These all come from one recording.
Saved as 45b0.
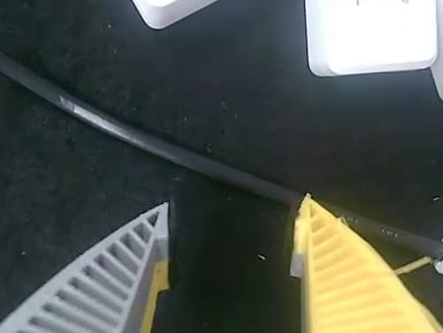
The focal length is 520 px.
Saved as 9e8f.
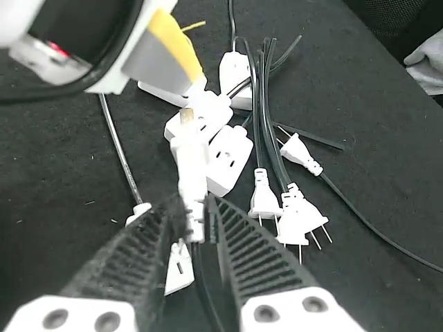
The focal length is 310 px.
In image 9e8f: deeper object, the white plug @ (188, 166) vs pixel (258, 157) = pixel (258, 157)
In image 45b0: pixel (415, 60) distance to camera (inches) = 5.1
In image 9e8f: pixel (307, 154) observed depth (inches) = 10.3
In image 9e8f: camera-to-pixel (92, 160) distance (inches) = 8.3
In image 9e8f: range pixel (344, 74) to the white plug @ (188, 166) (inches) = 11.0
